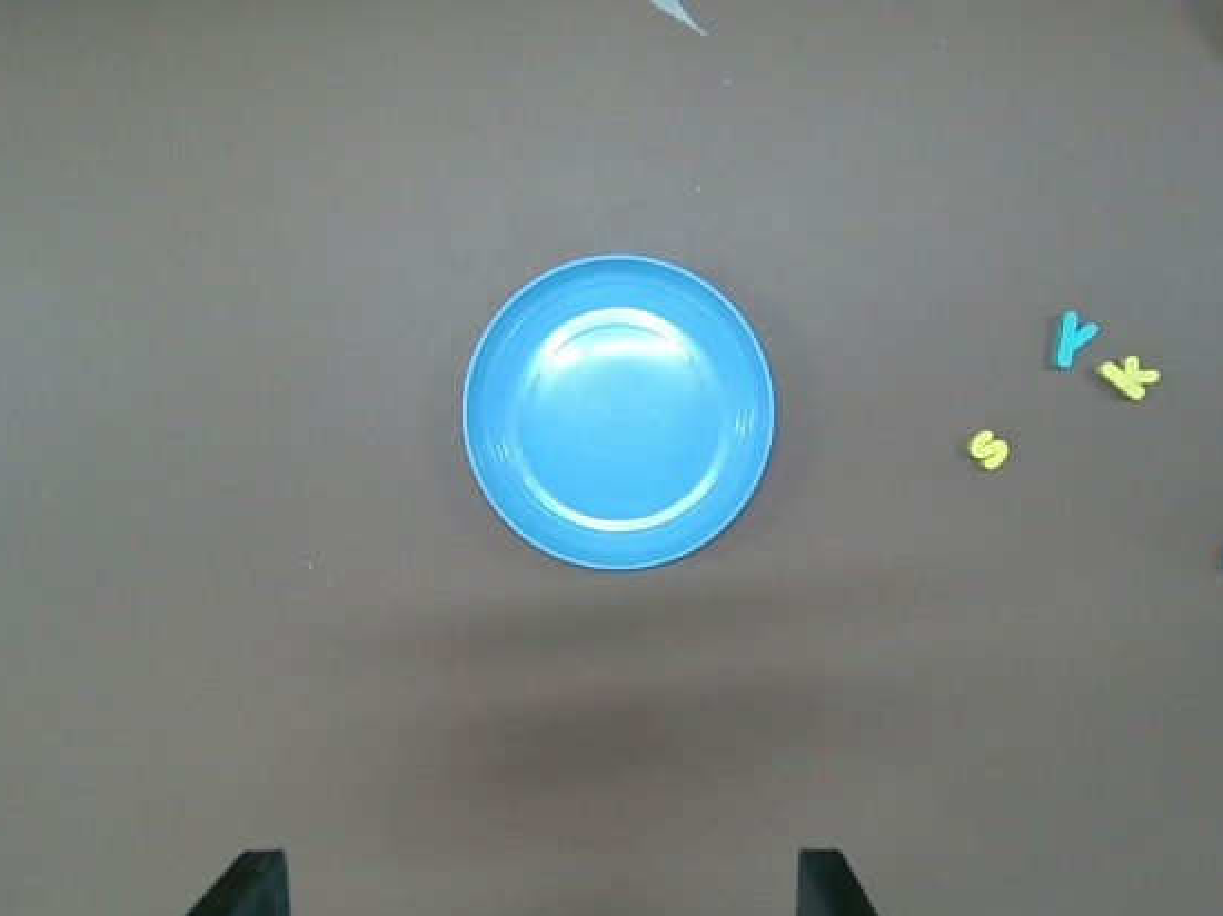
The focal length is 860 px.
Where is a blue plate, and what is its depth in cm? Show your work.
Location: (621, 401)
Edges: (619, 256), (619, 568)
Apparent size = 568 − 256 = 312 px
Actual size ≈ 19.7 cm
Depth = focal length × actual size / apparent size = 860 × 19.7 / 312 = 54.3 cm
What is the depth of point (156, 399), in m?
0.58
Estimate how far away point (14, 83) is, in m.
0.55
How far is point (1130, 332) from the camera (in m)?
0.55
